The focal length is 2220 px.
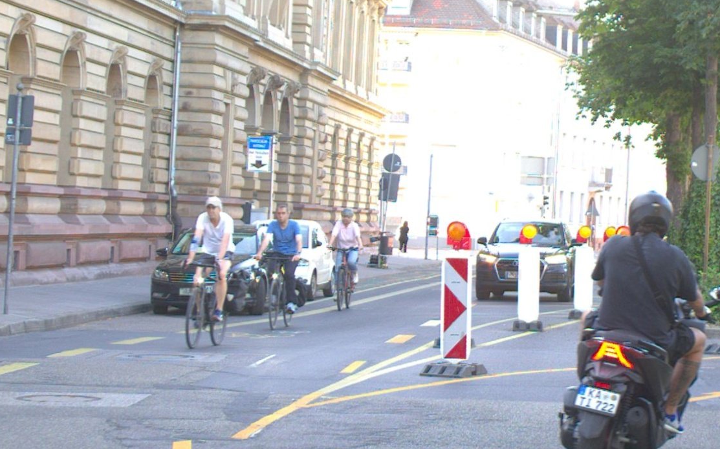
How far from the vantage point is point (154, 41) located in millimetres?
45371

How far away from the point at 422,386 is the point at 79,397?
3614 mm

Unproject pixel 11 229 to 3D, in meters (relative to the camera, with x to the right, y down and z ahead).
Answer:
(-5.52, 0.09, 35.24)

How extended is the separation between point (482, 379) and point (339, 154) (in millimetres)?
44618

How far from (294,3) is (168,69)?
500 inches

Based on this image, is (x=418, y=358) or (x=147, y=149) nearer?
(x=418, y=358)

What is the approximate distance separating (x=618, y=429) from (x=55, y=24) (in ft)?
87.9

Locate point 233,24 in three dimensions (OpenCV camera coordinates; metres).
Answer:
(-2.80, -4.40, 49.20)

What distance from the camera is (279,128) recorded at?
186 ft

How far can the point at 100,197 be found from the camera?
1634 inches

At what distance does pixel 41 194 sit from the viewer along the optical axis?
3792cm

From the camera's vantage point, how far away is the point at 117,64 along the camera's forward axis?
42516mm

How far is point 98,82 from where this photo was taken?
4140cm

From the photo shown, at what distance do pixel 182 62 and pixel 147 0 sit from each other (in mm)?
3478

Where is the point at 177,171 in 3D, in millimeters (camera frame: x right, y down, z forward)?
(-3975, -1144, 48299)

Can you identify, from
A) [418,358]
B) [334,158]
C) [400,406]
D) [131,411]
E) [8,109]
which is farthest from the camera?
[334,158]

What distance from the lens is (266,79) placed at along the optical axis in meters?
53.3

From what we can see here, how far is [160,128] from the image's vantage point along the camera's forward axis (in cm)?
4656

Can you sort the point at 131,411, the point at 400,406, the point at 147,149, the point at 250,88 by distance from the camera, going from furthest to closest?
the point at 250,88 → the point at 147,149 → the point at 400,406 → the point at 131,411

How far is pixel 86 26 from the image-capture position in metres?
40.1

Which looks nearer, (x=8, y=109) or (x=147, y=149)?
(x=8, y=109)

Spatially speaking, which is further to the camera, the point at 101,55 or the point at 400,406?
the point at 101,55

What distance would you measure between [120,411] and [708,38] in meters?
22.0
